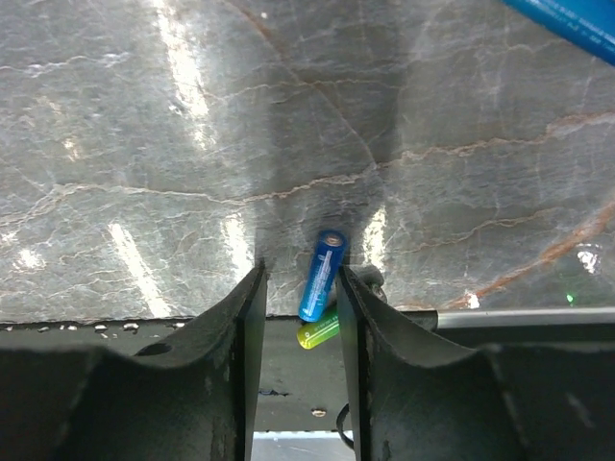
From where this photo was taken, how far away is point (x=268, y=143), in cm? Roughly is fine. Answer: Maybe 11 cm.
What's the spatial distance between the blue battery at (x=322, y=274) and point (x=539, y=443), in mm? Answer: It comes to 113 mm.
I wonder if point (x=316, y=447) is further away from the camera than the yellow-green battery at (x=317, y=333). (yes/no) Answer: Yes
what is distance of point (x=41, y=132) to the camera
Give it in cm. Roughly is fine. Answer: I'd say 11 cm.
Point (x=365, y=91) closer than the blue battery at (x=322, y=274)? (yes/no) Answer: Yes
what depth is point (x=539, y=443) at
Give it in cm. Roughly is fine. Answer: I'd estimate 3 cm.
